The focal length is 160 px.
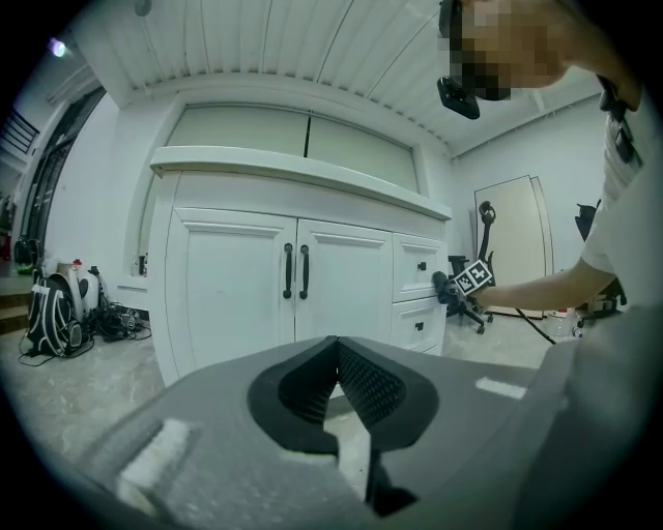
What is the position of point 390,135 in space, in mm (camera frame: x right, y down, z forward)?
(856, -1897, 1891)

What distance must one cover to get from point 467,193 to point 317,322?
10.621ft

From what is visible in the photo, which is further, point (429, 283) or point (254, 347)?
point (429, 283)

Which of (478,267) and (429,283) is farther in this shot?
(429,283)

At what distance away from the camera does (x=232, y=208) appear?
0.286 m

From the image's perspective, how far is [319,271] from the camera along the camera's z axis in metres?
0.362

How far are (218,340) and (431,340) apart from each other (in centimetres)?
70.2

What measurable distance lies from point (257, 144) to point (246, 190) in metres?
1.640

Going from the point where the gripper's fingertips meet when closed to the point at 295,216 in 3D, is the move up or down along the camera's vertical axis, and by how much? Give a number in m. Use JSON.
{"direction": "up", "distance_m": 0.154}

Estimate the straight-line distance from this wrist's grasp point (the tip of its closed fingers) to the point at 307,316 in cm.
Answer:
25.3

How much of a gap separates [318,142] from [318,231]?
180.7 cm

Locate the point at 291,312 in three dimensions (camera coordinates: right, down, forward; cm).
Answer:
(-9.1, 11.3, 33.0)

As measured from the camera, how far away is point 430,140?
199.3cm

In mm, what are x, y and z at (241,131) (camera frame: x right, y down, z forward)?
(-1002, -1429, 1282)

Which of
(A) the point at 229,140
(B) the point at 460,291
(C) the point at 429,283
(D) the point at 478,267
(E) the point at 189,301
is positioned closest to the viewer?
(E) the point at 189,301

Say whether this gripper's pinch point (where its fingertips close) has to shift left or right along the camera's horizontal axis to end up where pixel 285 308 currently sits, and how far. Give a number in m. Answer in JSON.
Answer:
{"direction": "left", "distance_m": 0.111}

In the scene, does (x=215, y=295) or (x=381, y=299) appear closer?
(x=215, y=295)

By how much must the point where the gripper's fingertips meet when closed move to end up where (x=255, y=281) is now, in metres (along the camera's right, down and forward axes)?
(-0.169, -0.012, 0.195)

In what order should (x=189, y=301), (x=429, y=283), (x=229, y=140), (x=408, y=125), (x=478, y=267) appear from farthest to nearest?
(x=408, y=125) → (x=229, y=140) → (x=429, y=283) → (x=478, y=267) → (x=189, y=301)

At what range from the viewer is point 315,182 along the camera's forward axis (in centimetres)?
35.0

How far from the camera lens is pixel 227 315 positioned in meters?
0.277

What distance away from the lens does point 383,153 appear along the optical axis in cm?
189.5

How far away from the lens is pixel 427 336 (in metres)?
0.515

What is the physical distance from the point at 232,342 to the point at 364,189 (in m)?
0.478

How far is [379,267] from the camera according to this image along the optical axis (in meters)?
0.432

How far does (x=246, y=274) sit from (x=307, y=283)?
0.423 ft

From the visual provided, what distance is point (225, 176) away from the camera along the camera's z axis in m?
0.277
